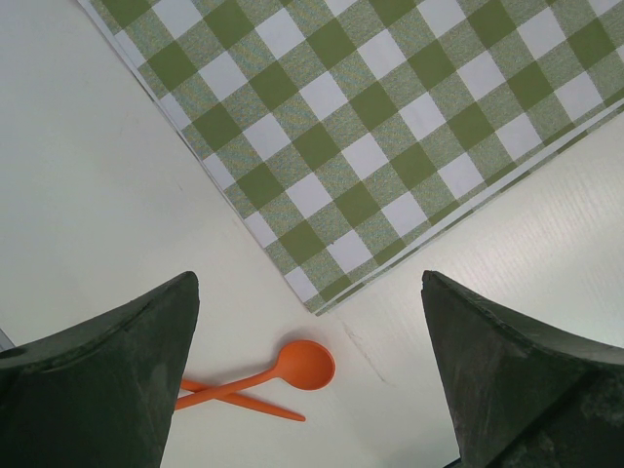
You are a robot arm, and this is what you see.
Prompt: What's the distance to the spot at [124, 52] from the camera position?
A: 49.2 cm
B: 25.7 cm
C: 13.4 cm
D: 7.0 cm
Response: B: 25.7 cm

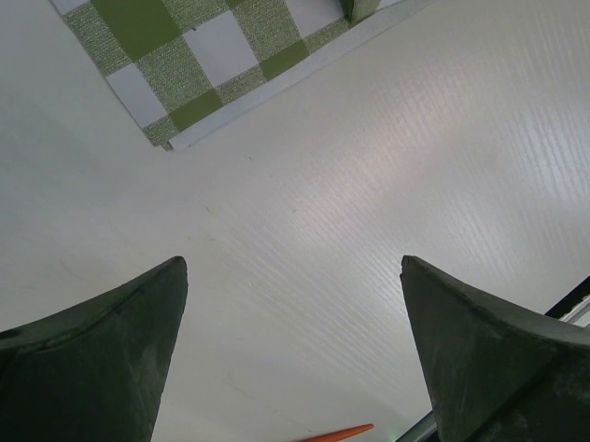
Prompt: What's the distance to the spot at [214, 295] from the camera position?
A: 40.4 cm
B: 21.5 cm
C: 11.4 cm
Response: B: 21.5 cm

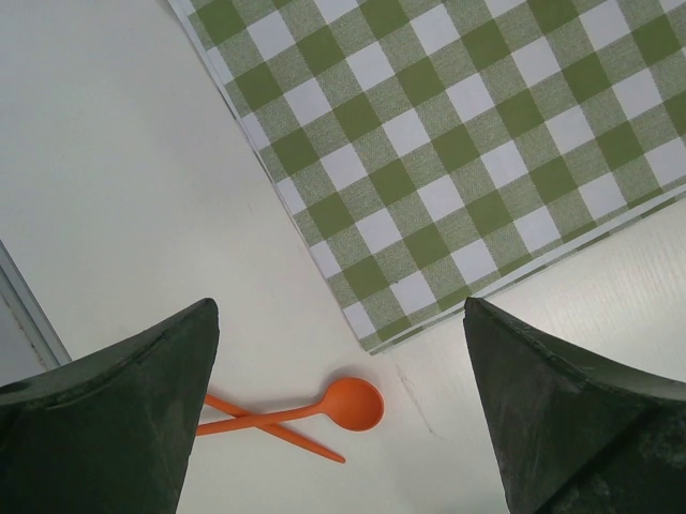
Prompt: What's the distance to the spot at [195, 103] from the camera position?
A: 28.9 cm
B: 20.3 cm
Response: A: 28.9 cm

